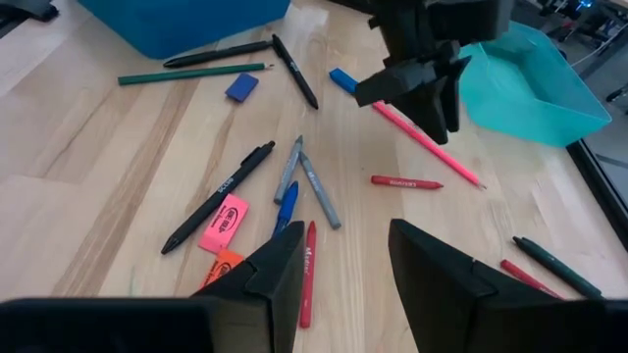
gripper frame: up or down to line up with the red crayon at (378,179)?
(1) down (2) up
(1) down

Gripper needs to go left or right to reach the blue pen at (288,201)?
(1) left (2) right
(1) left

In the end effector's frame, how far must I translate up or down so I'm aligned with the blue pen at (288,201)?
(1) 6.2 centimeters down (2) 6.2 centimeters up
(1) 6.2 centimeters down

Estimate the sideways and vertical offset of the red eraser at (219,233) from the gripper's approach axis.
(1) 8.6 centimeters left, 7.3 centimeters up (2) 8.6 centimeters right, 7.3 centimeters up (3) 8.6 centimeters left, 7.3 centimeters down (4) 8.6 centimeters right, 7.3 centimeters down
(3) 8.6 centimeters left, 7.3 centimeters down

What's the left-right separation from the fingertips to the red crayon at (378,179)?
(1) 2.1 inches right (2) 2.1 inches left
(1) 2.1 inches right

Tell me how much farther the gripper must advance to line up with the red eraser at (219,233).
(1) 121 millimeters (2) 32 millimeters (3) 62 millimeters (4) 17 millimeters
(1) 121 millimeters

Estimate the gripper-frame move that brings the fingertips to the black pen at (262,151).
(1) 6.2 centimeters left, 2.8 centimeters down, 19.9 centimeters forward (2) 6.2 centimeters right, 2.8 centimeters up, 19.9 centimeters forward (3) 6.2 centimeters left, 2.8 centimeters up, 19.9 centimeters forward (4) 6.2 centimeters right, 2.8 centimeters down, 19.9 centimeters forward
(1) 6.2 centimeters left, 2.8 centimeters down, 19.9 centimeters forward

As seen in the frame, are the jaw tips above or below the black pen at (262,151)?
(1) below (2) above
(1) below

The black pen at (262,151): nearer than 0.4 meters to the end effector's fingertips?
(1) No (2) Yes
(2) Yes

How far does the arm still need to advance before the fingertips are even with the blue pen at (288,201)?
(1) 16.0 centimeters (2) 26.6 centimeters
(1) 16.0 centimeters

